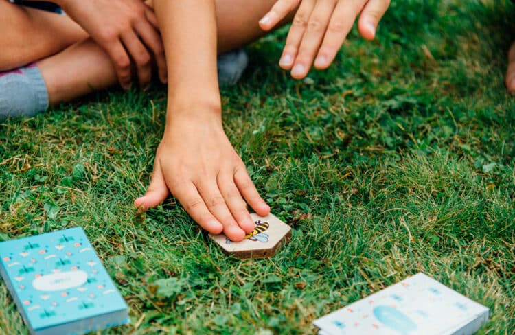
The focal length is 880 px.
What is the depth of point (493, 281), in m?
0.809
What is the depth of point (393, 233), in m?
0.851
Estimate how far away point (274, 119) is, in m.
1.024
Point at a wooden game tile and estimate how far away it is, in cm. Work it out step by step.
Position in the image: (257, 239)
Endpoints: (222, 249), (290, 228)
Span in the image = √((290 − 222)² + (249 − 228)²) = 71 px
Real span ≈ 6.7 cm
Distance from the camera = focal length × real span ÷ span in the image = 880 × 6.7 ÷ 71 = 83.0 cm
